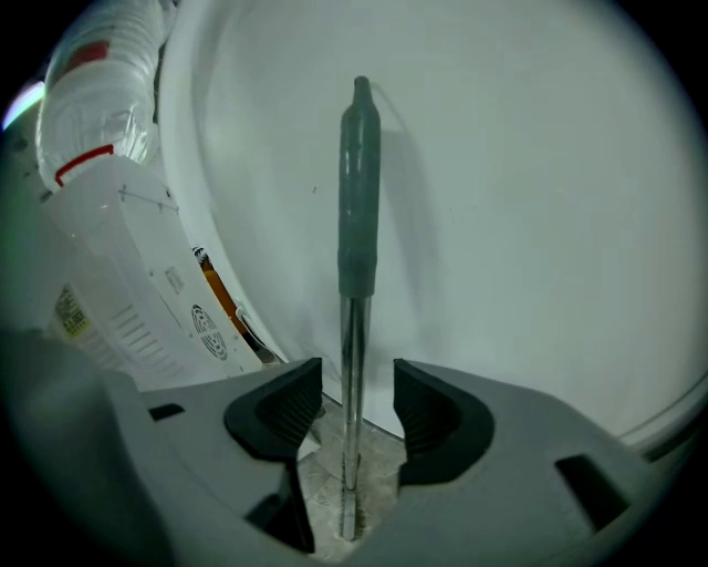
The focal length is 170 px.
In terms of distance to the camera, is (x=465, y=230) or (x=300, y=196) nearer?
(x=465, y=230)

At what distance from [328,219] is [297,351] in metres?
0.414

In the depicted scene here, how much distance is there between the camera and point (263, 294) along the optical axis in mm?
347

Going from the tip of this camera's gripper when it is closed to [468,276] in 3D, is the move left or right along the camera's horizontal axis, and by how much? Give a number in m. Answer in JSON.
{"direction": "right", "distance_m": 0.078}

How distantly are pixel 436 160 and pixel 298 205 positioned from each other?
12.1 cm

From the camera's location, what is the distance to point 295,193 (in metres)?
0.139

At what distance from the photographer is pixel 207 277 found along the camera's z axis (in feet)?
2.261

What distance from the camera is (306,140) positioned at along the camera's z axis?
104mm

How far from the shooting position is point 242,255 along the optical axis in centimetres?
31.5

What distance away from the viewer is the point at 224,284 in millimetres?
740

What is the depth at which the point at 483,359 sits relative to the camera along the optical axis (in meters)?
0.112

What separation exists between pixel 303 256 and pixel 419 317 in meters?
0.133

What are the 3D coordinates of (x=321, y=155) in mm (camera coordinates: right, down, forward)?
(-24, -89, 106)

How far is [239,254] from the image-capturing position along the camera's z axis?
1.065 feet

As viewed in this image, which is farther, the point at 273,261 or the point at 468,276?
the point at 273,261

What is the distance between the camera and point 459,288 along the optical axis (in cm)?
10.0

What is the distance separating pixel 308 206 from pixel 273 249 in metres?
0.105

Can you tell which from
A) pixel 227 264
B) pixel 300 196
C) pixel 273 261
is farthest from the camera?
pixel 227 264

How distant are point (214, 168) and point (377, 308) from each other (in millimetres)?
360

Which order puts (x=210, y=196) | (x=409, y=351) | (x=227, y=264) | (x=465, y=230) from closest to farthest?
(x=465, y=230) < (x=409, y=351) < (x=210, y=196) < (x=227, y=264)

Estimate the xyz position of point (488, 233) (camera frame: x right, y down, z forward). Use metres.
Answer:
(0.072, -0.024, 0.075)

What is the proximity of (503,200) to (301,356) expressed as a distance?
49.5 cm

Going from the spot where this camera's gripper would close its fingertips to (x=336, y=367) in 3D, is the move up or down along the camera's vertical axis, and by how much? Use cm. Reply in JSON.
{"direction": "down", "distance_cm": 12.3}

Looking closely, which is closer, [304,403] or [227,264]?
[304,403]

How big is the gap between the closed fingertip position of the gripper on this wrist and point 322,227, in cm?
10.6

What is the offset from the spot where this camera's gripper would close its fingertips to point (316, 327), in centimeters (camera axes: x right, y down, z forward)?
(-5.3, 2.5, 15.0)

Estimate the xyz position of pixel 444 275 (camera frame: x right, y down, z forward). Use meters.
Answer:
(0.058, -0.002, 0.102)
